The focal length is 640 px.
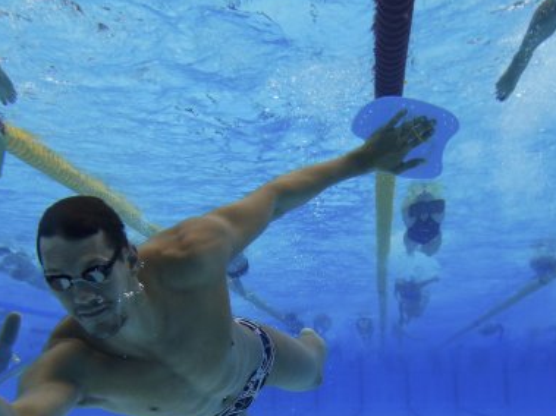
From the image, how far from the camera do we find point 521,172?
11.7 meters

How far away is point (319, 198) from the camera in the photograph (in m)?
11.9

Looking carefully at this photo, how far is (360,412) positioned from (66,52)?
24.8 metres

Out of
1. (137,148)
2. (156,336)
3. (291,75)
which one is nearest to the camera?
(156,336)

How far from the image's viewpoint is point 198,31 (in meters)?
6.71

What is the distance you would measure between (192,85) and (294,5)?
181 cm

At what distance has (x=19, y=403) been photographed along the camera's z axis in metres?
2.35

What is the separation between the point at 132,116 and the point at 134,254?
591 centimetres

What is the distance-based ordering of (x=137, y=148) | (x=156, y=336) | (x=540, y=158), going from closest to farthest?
(x=156, y=336) → (x=137, y=148) → (x=540, y=158)

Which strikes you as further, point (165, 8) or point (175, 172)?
point (175, 172)

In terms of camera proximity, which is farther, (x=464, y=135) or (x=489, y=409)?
(x=489, y=409)

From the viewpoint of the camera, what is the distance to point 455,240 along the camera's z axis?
16.0 m

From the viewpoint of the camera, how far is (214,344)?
3.22m

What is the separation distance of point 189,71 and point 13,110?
2432 millimetres

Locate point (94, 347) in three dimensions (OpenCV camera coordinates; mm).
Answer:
(-882, 674, 2945)

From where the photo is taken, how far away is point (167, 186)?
11197 mm

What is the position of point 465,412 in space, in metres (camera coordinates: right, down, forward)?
(8.20, 9.31, 30.42)

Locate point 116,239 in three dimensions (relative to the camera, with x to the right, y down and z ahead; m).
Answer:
(-0.66, 0.13, 2.54)

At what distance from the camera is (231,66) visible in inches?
294

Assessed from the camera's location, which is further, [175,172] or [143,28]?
[175,172]

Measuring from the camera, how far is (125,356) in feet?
9.79

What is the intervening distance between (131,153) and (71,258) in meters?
7.42

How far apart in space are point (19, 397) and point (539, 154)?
32.6 feet
